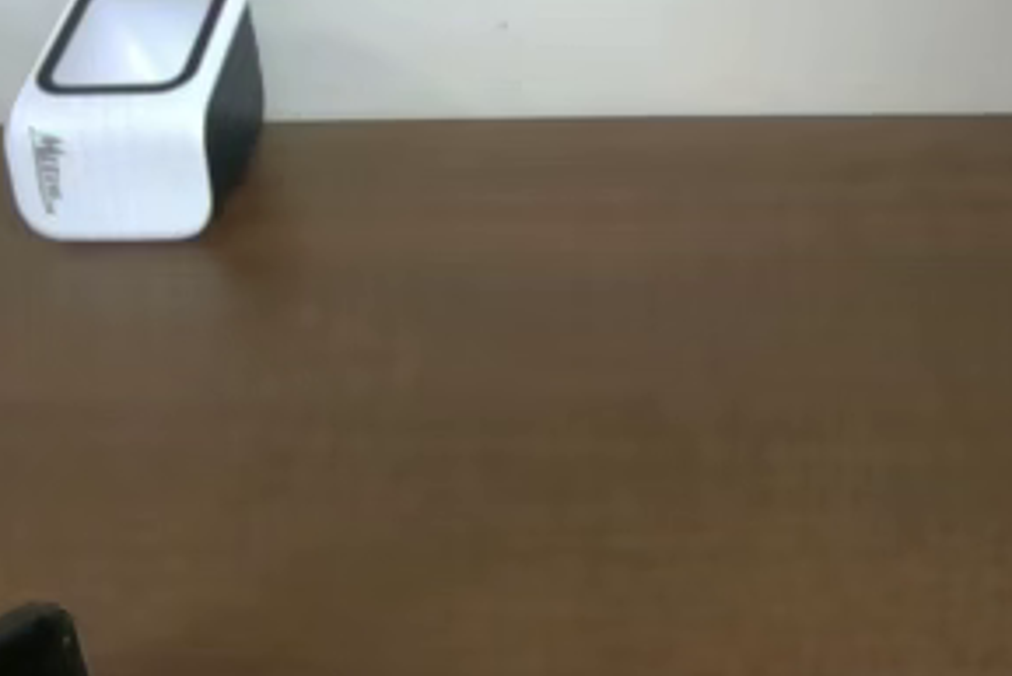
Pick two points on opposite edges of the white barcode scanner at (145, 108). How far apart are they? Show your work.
Actual size: about 11.2 cm
Edges: (12, 108), (260, 108)
Size in the image = 260 - 12 = 248 px
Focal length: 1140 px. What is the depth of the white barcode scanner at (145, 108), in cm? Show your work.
Distance from the camera = focal length * actual size / size in the image = 1140 * 11.2 / 248 = 51.5 cm
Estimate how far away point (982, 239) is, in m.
0.51
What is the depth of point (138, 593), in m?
0.33
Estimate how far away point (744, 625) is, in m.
0.32
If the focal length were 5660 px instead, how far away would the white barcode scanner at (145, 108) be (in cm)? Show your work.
Distance from the camera = focal length * actual size / size in the image = 5660 * 11.2 / 248 = 255.6 cm
